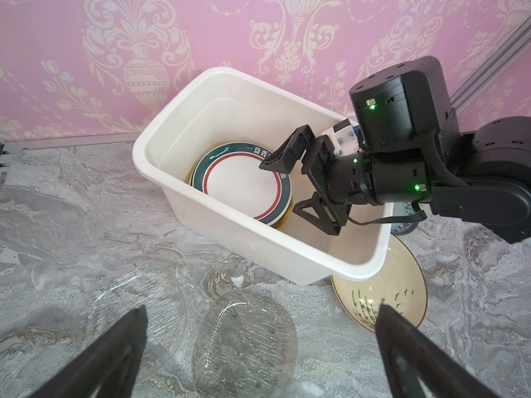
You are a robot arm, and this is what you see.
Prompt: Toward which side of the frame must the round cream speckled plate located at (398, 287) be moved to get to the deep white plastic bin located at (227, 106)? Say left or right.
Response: Left

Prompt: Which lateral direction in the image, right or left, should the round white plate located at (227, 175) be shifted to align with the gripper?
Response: Right

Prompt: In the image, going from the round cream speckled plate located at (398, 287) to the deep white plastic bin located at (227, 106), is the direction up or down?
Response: Up

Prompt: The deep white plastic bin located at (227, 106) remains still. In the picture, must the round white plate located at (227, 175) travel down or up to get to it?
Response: Up

